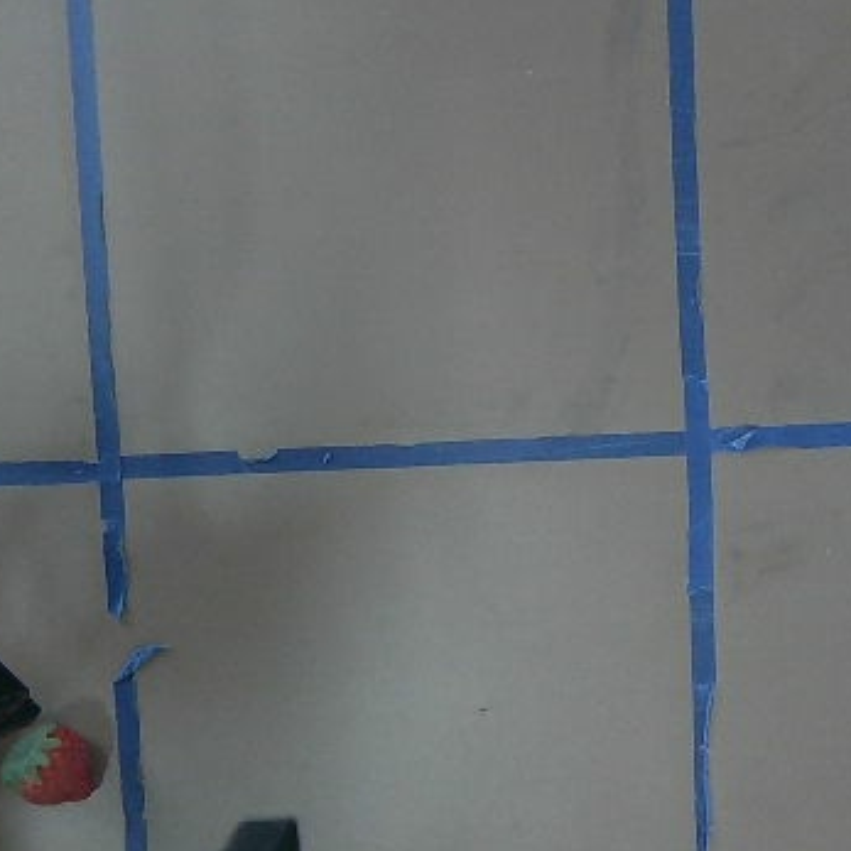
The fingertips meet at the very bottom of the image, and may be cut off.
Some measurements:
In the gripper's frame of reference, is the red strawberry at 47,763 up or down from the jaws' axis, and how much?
Down by 10.6 centimetres
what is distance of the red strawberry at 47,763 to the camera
45.6 centimetres
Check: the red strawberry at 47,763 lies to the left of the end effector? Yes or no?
Yes
